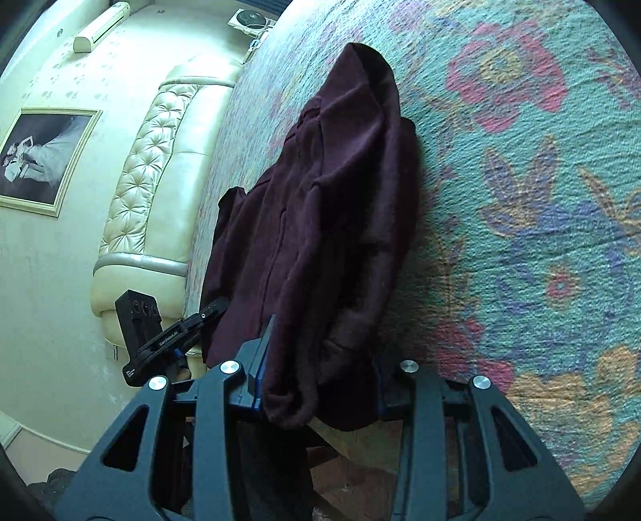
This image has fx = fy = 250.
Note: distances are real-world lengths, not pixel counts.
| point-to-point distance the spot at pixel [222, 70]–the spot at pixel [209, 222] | 1.377 metres |
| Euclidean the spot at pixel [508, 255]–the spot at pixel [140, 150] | 1.689 metres |
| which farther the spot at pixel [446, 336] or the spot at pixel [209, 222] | The spot at pixel [209, 222] |
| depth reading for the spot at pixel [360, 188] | 0.104 metres |
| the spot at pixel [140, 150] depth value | 1.078 metres |
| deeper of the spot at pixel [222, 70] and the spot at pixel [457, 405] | The spot at pixel [222, 70] |
